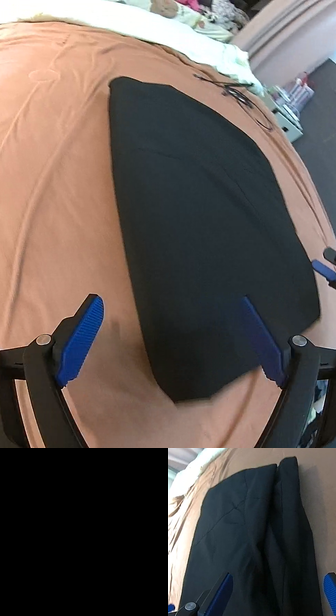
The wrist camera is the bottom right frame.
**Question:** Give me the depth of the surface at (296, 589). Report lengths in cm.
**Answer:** approx. 14.7 cm

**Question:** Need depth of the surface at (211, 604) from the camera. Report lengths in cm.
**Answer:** approx. 8.3 cm

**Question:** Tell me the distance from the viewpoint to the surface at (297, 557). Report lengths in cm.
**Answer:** approx. 15.9 cm

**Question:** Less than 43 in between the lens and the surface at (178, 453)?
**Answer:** nope

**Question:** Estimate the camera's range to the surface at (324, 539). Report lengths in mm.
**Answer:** approx. 156 mm

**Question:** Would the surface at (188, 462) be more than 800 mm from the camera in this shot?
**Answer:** yep

